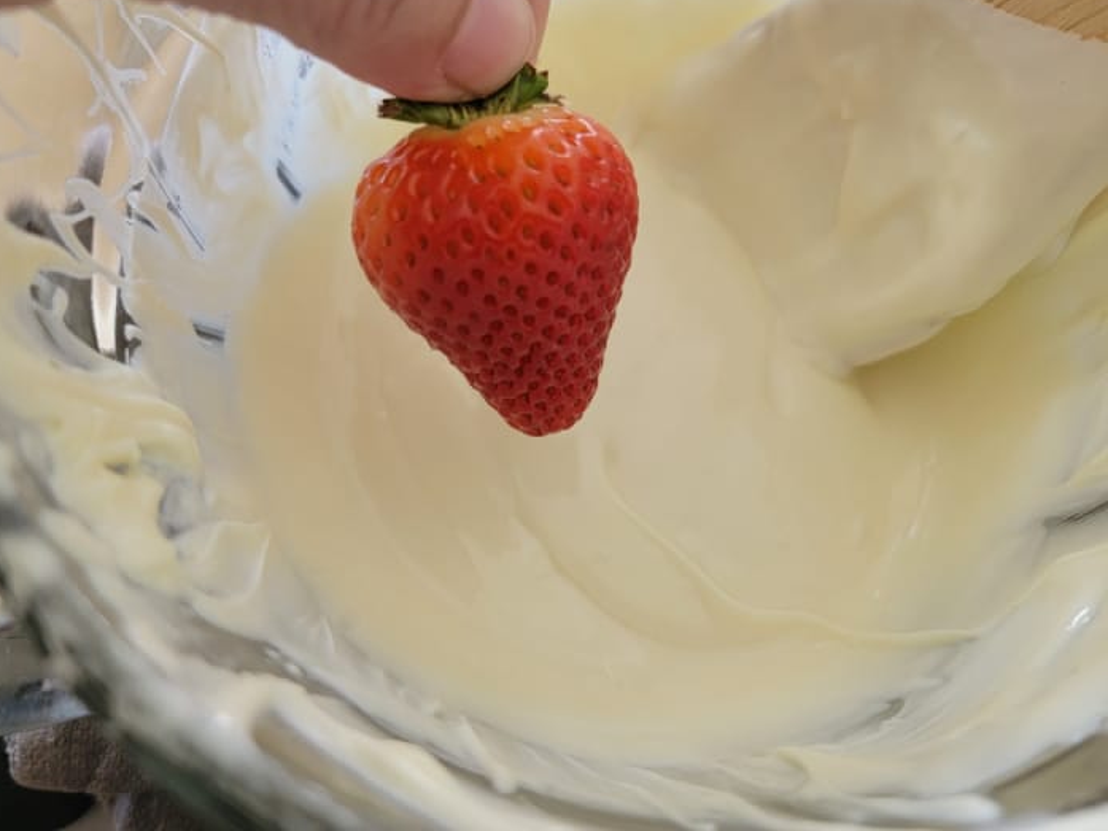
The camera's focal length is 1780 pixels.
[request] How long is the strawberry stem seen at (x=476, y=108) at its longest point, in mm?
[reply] 22
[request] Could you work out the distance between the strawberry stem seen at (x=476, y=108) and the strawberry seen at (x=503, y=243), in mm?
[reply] 19
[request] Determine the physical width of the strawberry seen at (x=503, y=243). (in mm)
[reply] 36
